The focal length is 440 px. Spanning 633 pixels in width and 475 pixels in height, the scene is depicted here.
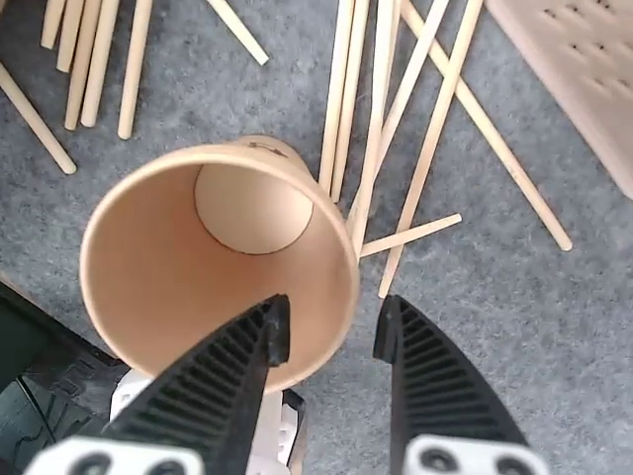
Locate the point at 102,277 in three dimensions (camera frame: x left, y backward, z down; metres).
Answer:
(0.064, -0.127, 0.011)

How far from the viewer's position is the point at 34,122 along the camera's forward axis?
0.19m

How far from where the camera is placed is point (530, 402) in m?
0.26

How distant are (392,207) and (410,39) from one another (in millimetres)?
74

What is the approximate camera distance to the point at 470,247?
225 mm

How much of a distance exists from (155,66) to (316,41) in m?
0.07

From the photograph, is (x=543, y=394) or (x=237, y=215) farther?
(x=543, y=394)

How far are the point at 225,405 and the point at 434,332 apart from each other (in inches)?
2.14

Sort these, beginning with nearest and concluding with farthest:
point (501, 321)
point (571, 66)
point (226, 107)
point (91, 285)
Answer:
point (91, 285) → point (571, 66) → point (226, 107) → point (501, 321)

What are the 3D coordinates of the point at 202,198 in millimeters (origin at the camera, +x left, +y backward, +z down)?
(55, -199, -18)

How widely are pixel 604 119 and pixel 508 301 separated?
101 millimetres

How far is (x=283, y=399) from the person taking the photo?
25.3 cm

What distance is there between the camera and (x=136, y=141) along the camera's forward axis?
0.20 metres

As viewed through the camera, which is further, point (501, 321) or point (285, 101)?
point (501, 321)

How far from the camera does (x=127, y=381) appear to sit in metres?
0.24

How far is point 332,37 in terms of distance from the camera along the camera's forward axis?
0.19m

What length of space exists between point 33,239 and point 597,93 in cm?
25.6

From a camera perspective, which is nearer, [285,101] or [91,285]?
[91,285]

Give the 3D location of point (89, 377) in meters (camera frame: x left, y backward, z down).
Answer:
(0.130, -0.245, 0.076)

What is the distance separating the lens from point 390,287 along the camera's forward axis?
23.2 cm

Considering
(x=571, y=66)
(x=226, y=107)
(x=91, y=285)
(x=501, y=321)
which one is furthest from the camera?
(x=501, y=321)

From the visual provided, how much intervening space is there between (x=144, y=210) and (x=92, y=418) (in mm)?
173

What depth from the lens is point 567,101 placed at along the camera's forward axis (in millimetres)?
196
